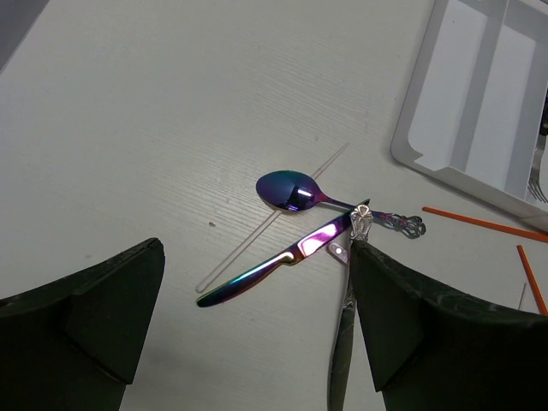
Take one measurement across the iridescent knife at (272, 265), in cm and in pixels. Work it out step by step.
True size ~ 18.1 cm
Opposite edges: (202, 307), (350, 220)
Apparent size = sqrt((350 - 202)**2 + (307 - 220)**2) = 172 px
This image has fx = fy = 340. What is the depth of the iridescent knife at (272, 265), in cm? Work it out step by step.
Depth = focal length * true size / apparent size = 340 * 18.1 / 172 = 35.8 cm
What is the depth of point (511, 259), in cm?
40.7
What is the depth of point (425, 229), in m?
0.388
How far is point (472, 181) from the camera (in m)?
0.377
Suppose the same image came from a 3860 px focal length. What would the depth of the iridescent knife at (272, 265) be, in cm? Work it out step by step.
Depth = focal length * true size / apparent size = 3860 * 18.1 / 172 = 406.2 cm
